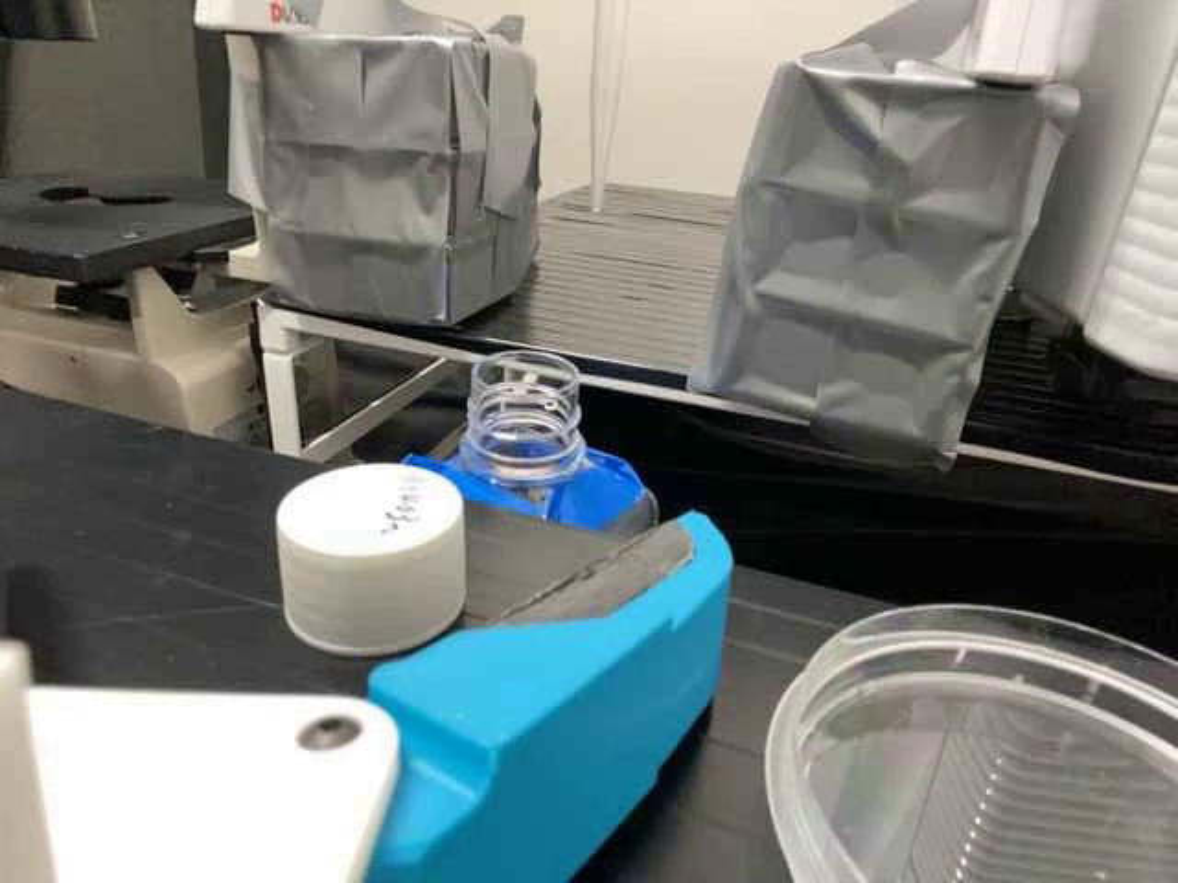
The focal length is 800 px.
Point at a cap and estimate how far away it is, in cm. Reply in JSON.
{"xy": [372, 554], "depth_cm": 16.3}
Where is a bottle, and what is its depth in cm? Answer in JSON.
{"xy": [525, 429], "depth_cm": 25.6}
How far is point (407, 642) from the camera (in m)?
0.177
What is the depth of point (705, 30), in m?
0.742
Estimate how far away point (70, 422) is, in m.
0.270
